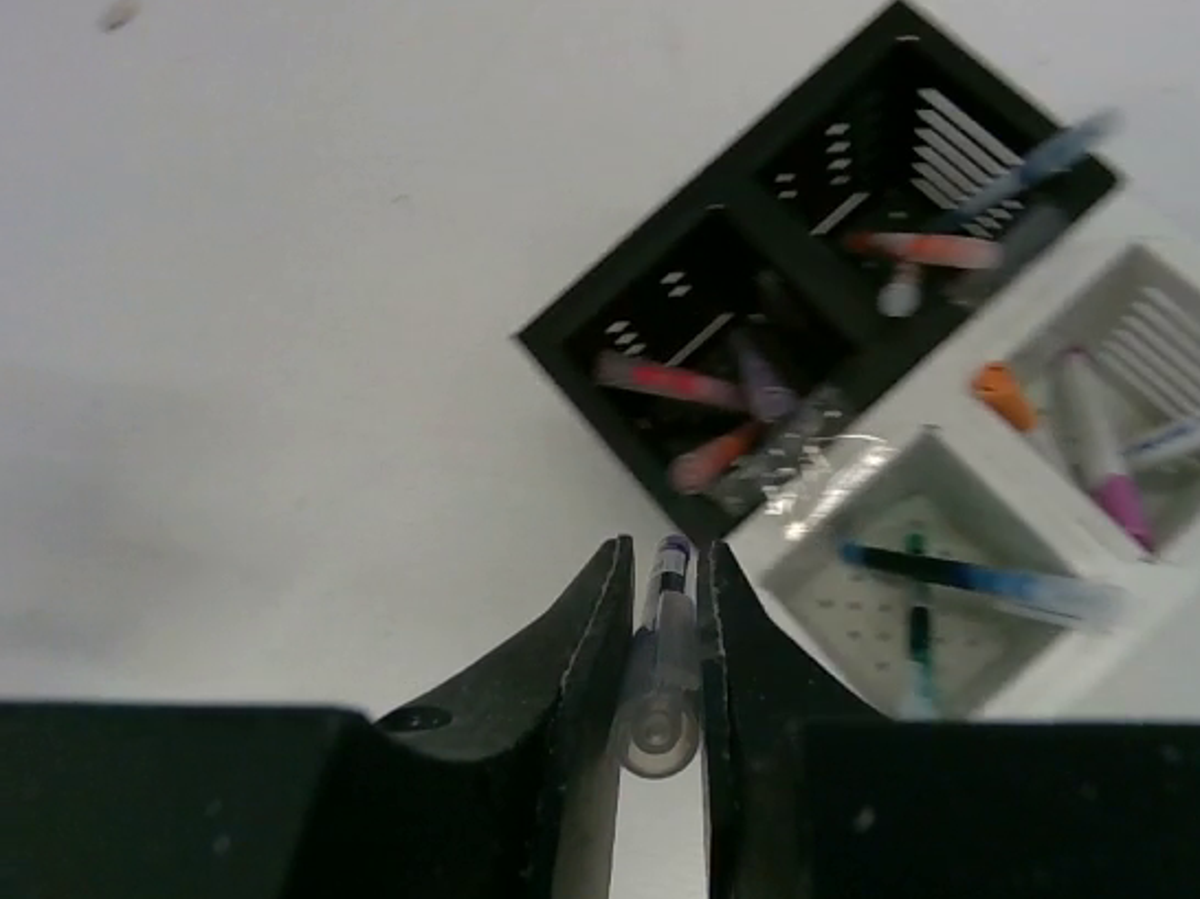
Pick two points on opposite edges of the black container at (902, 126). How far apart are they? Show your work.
Real size ≈ 18.3 cm
Opposite edges: (609, 444), (1011, 89)
Apparent size = √((1011 - 609)² + (444 - 89)²) = 536 px
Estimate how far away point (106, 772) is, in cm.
3.3
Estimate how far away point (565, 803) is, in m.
0.07
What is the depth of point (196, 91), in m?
0.53
